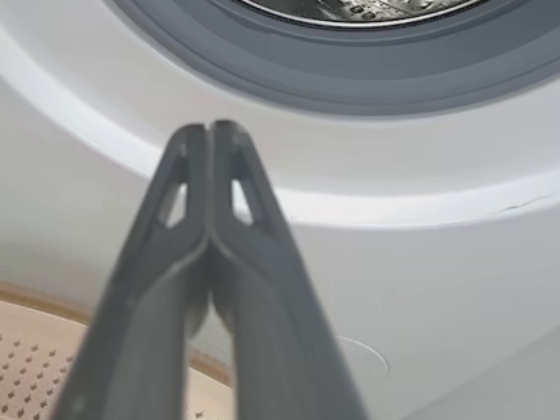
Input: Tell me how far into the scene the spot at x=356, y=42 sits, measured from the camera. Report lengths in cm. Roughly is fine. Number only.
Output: 42
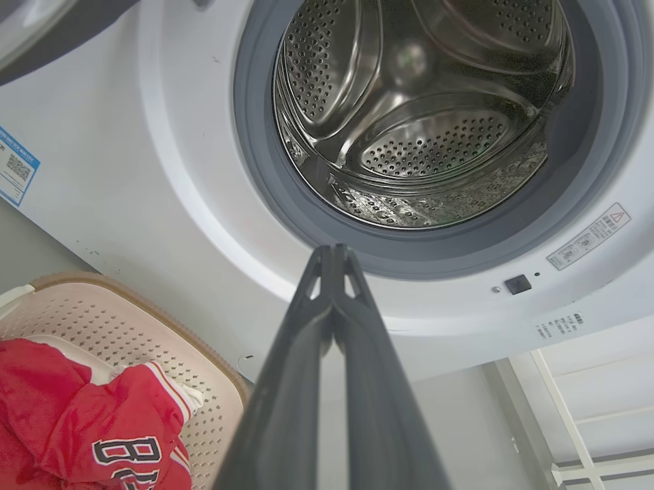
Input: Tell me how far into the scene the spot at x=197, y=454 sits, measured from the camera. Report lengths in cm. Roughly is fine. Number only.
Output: 44
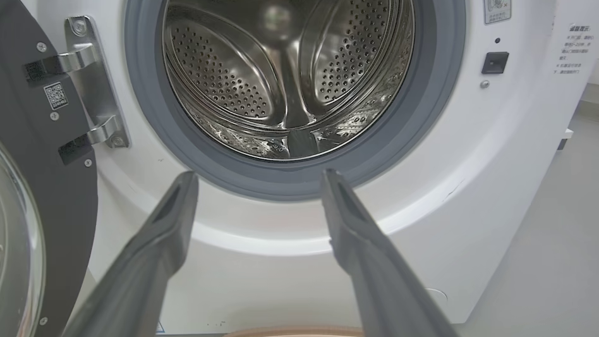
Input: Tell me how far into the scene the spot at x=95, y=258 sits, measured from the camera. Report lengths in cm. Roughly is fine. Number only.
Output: 41
